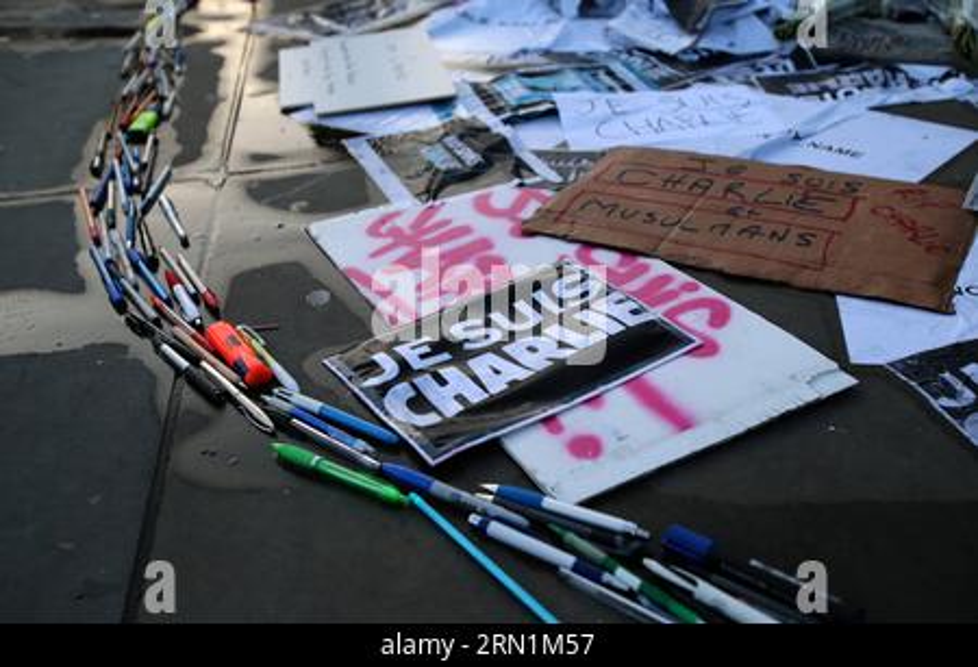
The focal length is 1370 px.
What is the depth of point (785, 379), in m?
1.080
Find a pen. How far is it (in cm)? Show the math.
Location: (742, 572)
Endpoints: (663, 535), (857, 620)
Size in pixels = sqrt((857 - 663)^2 + (620 - 535)^2) = 212 px
Actual size: about 14.5 cm
Depth = focal length * actual size / size in pixels = 1370 * 14.5 / 212 = 93.7 cm
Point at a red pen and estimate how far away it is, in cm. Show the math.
Location: (237, 355)
Endpoints: (211, 324), (266, 383)
Size in pixels = sqrt((266 - 211)^2 + (383 - 324)^2) = 81 px
Actual size: about 6.6 cm
Depth = focal length * actual size / size in pixels = 1370 * 6.6 / 81 = 111.6 cm
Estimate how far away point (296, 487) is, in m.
1.020
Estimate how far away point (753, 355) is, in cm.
110.8
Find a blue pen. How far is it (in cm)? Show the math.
Location: (568, 509)
Endpoints: (483, 485), (648, 535)
Size in pixels = sqrt((648 - 483)^2 + (535 - 485)^2) = 172 px
Actual size: about 12.4 cm
Depth = focal length * actual size / size in pixels = 1370 * 12.4 / 172 = 98.8 cm
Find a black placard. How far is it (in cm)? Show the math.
Location: (505, 359)
Endpoints: (357, 394), (670, 324)
Size in pixels = sqrt((670 - 357)^2 + (394 - 324)^2) = 321 px
Actual size: about 26.1 cm
Depth = focal length * actual size / size in pixels = 1370 * 26.1 / 321 = 111.4 cm
